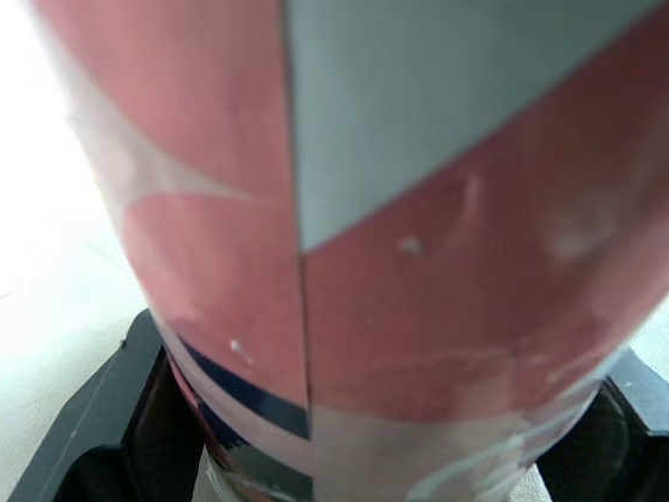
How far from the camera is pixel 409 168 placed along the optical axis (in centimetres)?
4.5

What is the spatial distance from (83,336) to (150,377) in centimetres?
4.4

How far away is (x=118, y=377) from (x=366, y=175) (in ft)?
0.156

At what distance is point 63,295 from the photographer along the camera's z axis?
0.107 meters

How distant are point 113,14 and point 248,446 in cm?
5.2

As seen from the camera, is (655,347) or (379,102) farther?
(655,347)

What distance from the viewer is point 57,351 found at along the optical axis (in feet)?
0.315

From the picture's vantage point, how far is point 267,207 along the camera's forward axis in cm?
4.8

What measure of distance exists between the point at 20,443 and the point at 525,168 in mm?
94

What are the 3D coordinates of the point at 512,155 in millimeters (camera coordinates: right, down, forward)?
(17, -9, 45)

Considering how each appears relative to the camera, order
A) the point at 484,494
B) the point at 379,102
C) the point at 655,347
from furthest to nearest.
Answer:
the point at 655,347 → the point at 484,494 → the point at 379,102

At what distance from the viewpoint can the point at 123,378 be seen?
6.6cm

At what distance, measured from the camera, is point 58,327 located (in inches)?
3.94

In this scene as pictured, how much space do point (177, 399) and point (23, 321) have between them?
0.054 meters

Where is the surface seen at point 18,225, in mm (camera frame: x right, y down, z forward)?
(-85, -7, 123)

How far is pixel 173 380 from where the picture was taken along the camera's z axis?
0.070 m

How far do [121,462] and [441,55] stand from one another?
0.198 feet

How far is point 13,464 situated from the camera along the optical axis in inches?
3.11

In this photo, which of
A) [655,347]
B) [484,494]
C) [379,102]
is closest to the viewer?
[379,102]

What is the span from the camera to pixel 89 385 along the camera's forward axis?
0.066 meters

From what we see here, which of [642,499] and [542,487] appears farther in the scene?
[542,487]

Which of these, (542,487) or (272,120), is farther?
(542,487)

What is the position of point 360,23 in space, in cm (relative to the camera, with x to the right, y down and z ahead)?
(0.2, -2.0, 4.1)
